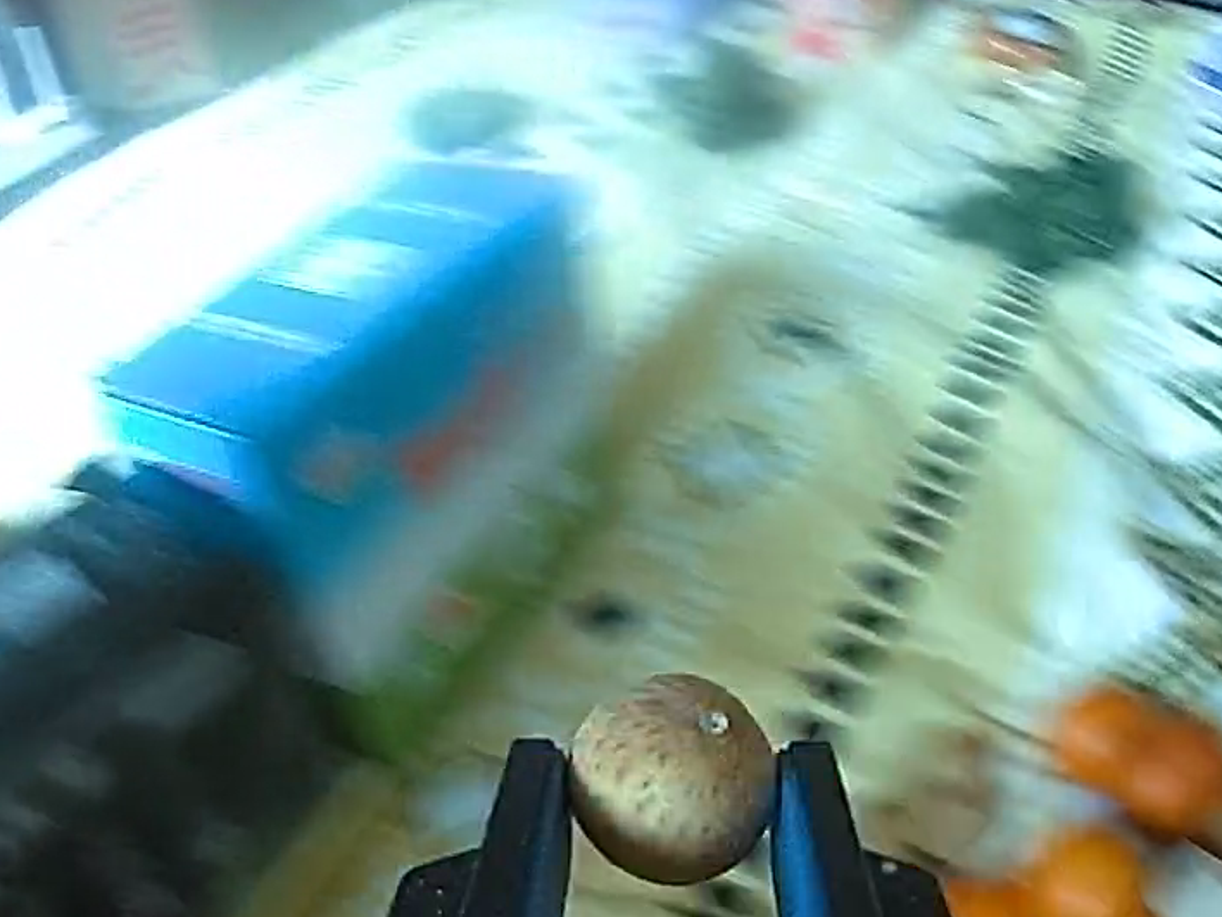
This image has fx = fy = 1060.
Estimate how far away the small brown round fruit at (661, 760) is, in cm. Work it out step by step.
Actual size ≈ 2.3 cm
Opposite edges: (628, 693), (720, 876)
Apparent size = sqrt((720 - 628)^2 + (876 - 693)^2) = 205 px
Distance = focal length * actual size / apparent size = 1060 * 2.3 / 205 = 11.9 cm
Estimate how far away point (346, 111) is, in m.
0.903
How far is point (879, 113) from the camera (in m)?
0.783
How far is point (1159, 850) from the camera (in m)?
0.273
